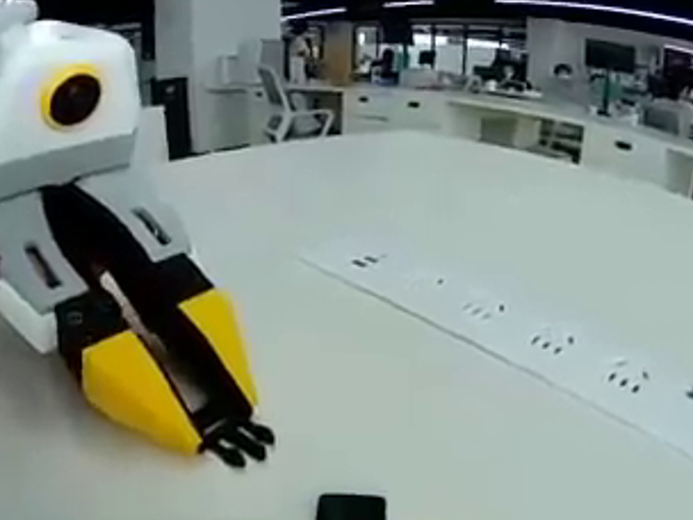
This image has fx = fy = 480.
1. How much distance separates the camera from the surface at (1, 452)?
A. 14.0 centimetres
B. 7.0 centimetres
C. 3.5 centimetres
A
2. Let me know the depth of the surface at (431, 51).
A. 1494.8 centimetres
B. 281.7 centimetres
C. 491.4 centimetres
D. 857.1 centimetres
C
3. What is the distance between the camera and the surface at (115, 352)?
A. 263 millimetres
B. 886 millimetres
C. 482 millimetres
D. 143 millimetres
D
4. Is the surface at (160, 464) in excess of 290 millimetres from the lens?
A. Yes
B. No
B
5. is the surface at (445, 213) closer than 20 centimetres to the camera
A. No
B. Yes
A
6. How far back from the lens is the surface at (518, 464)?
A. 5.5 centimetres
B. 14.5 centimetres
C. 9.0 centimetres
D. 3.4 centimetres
B
